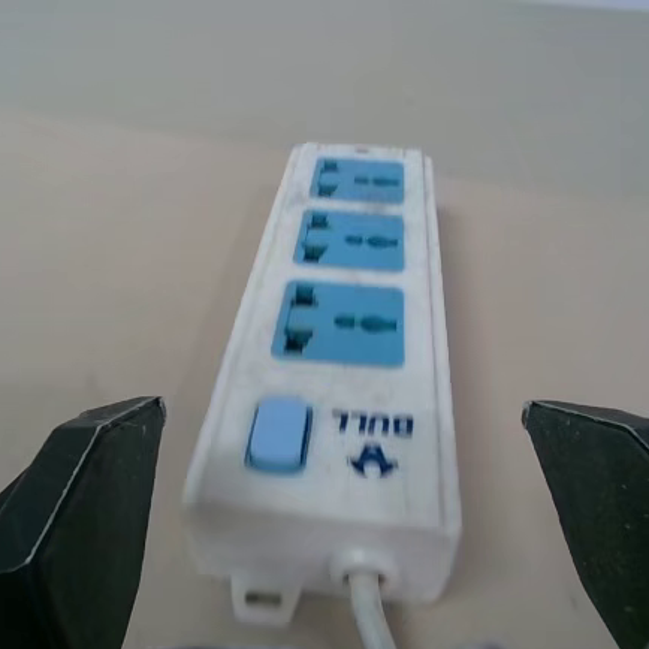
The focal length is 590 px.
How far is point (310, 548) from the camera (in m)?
0.12
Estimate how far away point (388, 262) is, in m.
0.18
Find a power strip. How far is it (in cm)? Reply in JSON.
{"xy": [340, 346], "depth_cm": 15.3}
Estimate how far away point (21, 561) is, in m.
0.06
